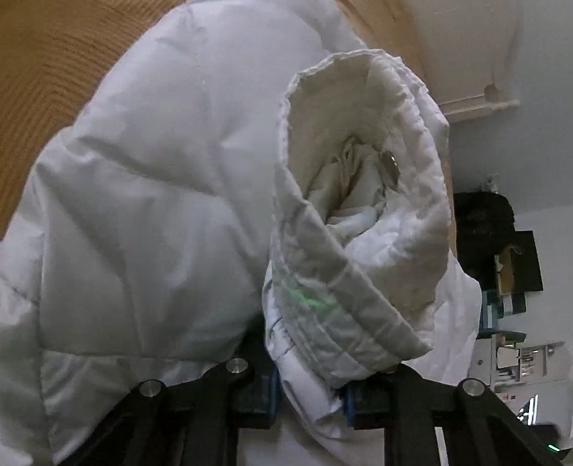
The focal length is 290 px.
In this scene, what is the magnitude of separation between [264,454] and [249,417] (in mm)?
37

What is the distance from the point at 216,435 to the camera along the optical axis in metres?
0.057

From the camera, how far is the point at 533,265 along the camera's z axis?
4.635 ft

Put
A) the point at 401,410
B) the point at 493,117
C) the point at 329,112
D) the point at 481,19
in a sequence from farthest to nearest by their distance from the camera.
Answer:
the point at 493,117, the point at 481,19, the point at 329,112, the point at 401,410

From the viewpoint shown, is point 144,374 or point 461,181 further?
point 461,181

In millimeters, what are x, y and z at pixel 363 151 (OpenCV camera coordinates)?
(28, -29, 99)

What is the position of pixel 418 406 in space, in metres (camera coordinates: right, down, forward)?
(0.035, 0.048, 0.062)

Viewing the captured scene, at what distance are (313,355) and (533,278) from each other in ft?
6.893

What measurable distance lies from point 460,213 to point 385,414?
180.4 centimetres

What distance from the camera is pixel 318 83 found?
0.278 ft

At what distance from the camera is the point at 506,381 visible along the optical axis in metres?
1.118

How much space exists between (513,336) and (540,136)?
49.66 inches

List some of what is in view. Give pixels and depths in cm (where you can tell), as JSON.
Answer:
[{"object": "white puffer jacket", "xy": [141, 202]}, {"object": "white headboard", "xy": [468, 37], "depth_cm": 97.2}, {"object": "metal snap button", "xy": [390, 165]}, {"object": "tan bedspread", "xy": [33, 37]}]

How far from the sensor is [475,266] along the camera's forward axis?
149.3 centimetres

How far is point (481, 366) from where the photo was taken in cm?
121.1

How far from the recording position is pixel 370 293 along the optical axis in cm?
6.4

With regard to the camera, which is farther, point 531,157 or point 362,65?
point 531,157

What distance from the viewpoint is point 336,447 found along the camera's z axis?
0.291 ft
